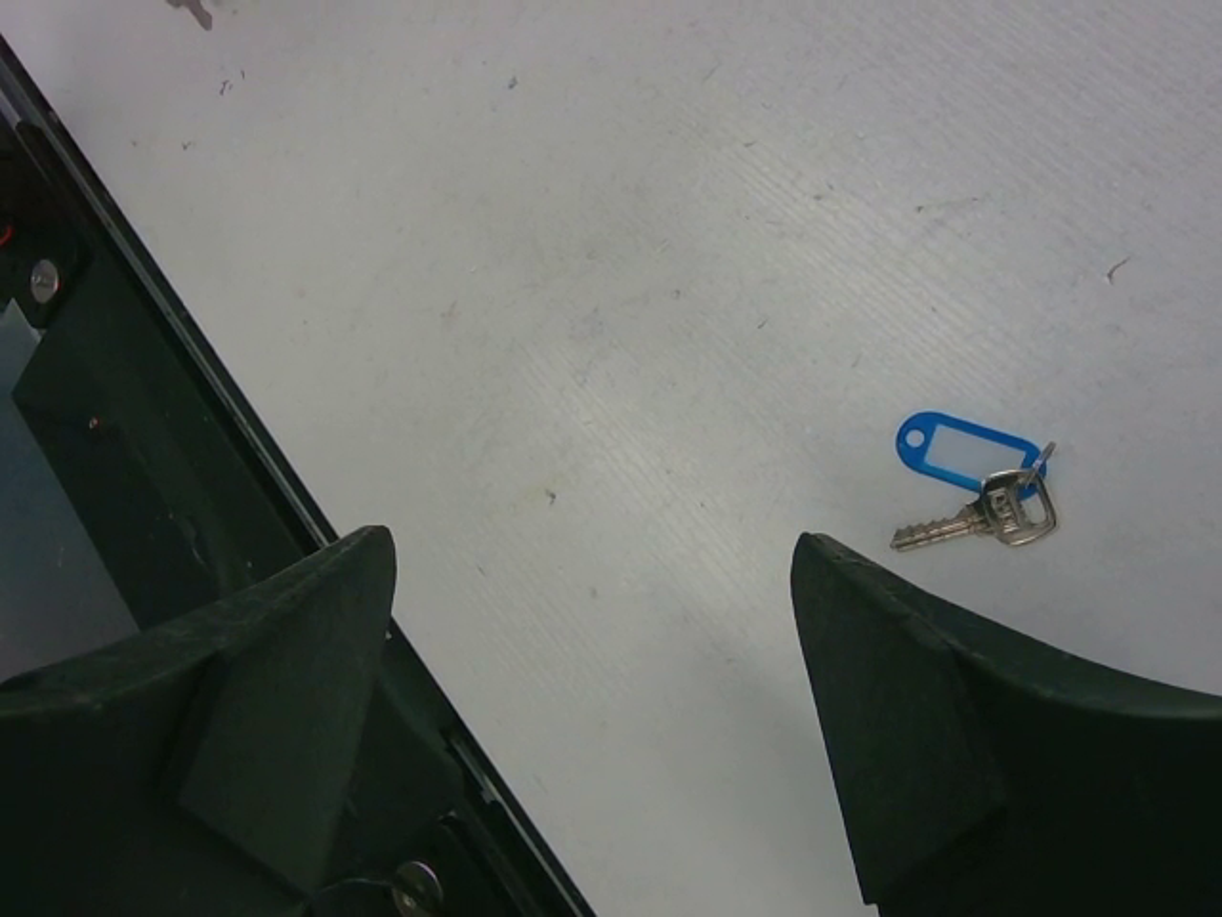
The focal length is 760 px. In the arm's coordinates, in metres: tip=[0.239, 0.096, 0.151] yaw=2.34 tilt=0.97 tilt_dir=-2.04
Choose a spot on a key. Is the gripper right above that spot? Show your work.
Key: at (999, 514)
Where the gripper would land: (768, 514)
Offset right in the image ≈ 0.079 m
Offset up in the image ≈ 0.003 m
Image right, in the arm's axes = (cos(yaw), sin(yaw)) = (cos(2.34), sin(2.34)) = (-0.696, 0.718)
Image up, in the arm's axes = (-sin(yaw), cos(yaw)) = (-0.718, -0.696)
Move = offset right × image right + offset up × image up = 0.079 × (-0.696, 0.718) + 0.003 × (-0.718, -0.696) = (-0.057, 0.055) m
Target = tip + move = (0.239, 0.096) + (-0.057, 0.055) = (0.182, 0.151) m
Distance to move = √((-0.057)² + 0.055²) = 0.079 m
Lined up (within 0.02 m)? 0.079 ≥ 0.02, so no
